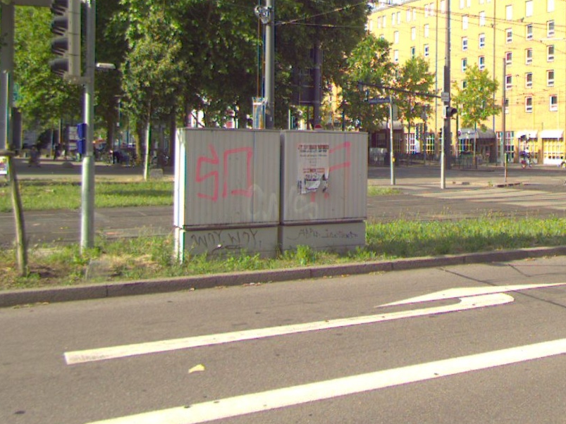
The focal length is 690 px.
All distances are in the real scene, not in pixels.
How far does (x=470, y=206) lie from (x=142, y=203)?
793 cm

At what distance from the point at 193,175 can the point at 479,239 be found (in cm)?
392

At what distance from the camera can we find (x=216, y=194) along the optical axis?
800 cm

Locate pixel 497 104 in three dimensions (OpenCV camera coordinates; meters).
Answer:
(21.90, -10.44, 68.31)

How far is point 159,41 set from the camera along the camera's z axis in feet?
104

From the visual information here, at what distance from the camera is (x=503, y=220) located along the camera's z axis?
12.3 meters

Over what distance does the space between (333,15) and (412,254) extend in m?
35.9

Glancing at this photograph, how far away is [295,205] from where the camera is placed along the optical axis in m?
8.45

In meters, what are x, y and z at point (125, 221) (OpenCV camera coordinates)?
(-2.89, 0.14, 13.51)

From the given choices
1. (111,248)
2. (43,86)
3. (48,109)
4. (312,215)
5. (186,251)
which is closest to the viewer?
(186,251)

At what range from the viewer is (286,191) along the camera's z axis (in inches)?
328

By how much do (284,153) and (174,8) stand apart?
106 feet

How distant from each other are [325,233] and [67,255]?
2.96 metres

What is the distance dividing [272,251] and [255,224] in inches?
14.6

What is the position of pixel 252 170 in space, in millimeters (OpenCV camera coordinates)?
(-333, -472, 8114)

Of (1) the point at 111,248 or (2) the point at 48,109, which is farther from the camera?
(2) the point at 48,109

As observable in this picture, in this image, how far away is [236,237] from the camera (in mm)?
8185

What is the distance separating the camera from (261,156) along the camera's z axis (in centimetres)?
818

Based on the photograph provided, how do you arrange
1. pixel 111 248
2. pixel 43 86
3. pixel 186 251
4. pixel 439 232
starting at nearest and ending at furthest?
pixel 186 251
pixel 111 248
pixel 439 232
pixel 43 86

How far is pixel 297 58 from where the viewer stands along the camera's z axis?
130 feet

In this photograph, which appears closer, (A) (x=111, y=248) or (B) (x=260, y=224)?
(B) (x=260, y=224)

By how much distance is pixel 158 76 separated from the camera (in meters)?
31.1

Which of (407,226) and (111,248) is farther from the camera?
(407,226)
